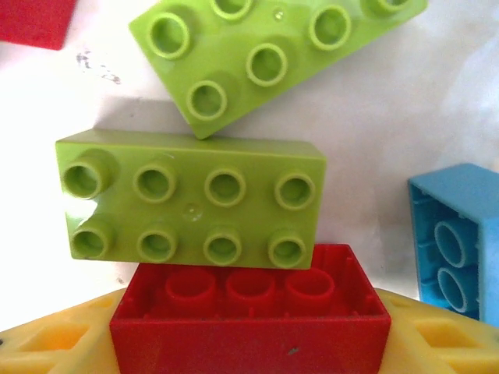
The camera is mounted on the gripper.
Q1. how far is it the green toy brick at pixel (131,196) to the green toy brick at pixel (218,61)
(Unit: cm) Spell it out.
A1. Four centimetres.

